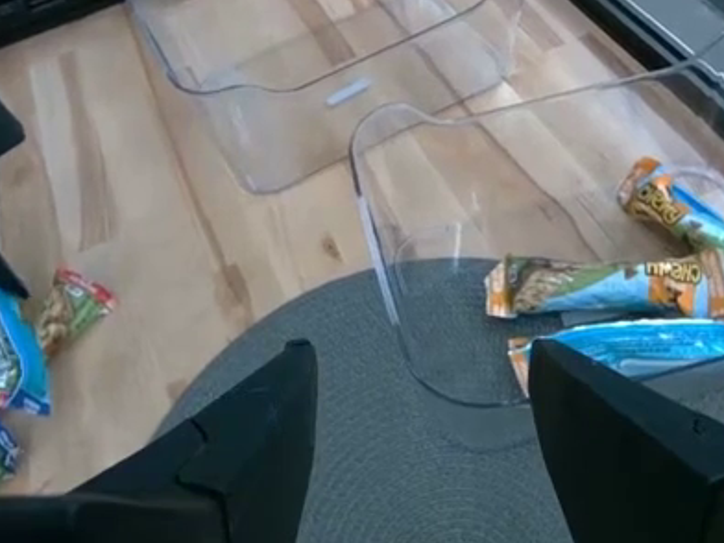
- Estimate how far the surface at x=0, y=433 lies from the surface at x=95, y=409 in the physical scene. Use inches.
- ~2.0 in
- Estimate how far the surface at x=660, y=242 lies from the surface at x=74, y=283 in the physical scene. Use inches.
- ~14.5 in
- Estimate how far the surface at x=37, y=211 lies from the surface at x=141, y=58 in the physical scene. Use inches.
- ~6.8 in
- Distance from camera: which is greater, the surface at x=141, y=58 or the surface at x=529, y=113?
- the surface at x=141, y=58
